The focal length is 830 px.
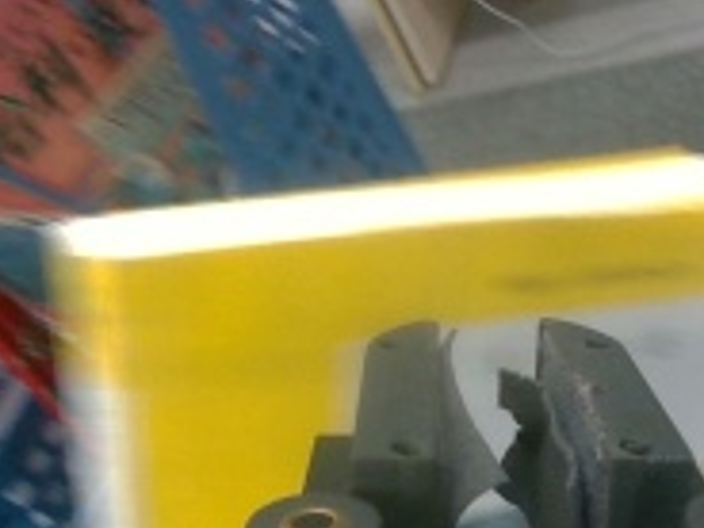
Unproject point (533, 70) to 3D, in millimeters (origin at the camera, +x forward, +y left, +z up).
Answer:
(1730, -377, 396)

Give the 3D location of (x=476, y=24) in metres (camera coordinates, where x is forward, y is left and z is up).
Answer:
(1.951, -0.290, 0.547)

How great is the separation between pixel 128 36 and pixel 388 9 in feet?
4.851

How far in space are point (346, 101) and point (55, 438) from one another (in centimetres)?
22.4

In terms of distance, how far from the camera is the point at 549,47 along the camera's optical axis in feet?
5.764

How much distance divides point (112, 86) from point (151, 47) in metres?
0.026

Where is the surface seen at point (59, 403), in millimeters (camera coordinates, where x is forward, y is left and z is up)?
(392, 135, -65)

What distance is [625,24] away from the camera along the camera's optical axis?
1690mm

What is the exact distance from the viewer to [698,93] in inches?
57.28

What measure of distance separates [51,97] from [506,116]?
1.426 meters

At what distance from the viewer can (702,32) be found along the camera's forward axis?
1.560 m

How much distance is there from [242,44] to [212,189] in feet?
0.243

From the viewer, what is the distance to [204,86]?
12.33 inches

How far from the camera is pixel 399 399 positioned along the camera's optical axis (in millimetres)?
89

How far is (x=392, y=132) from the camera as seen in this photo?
0.430 meters

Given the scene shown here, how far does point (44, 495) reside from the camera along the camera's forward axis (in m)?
0.420

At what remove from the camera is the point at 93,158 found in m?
0.338
